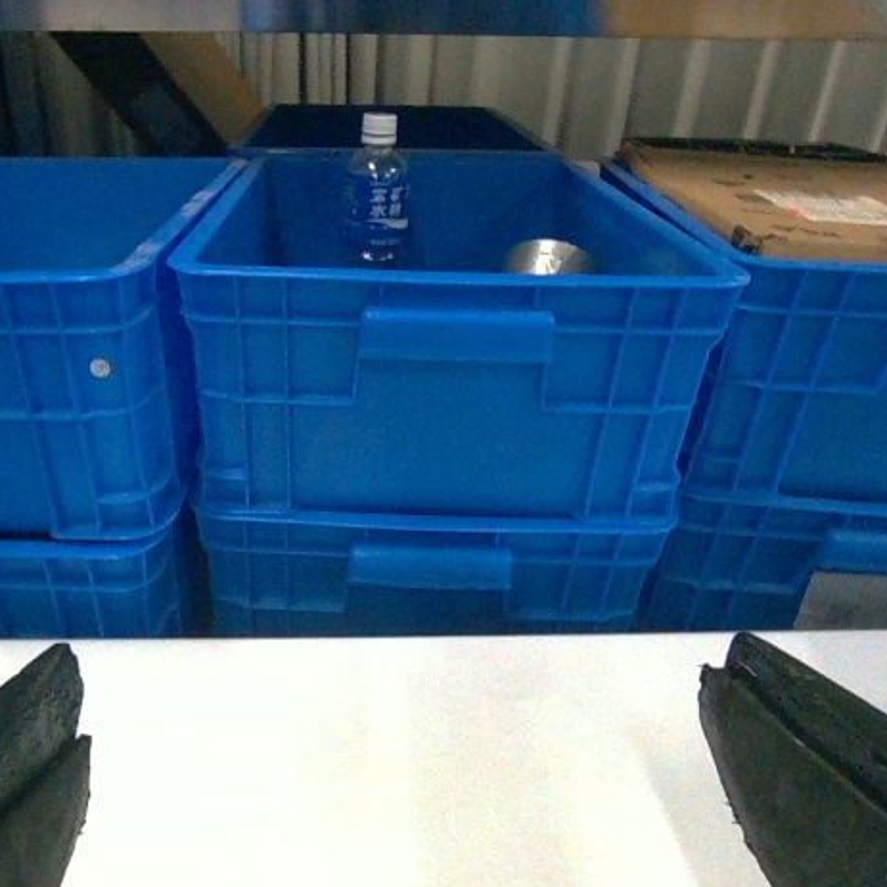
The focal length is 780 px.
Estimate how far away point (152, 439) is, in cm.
45.4
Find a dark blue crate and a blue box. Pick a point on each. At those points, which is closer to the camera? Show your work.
Dark blue crate: pixel (315, 573), depth ≈ 52.3 cm
Blue box: pixel (460, 387), depth ≈ 44.8 cm
Depths: 44.8 < 52.3
Answer: blue box
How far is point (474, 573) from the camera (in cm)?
49.8
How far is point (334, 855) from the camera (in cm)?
35.2
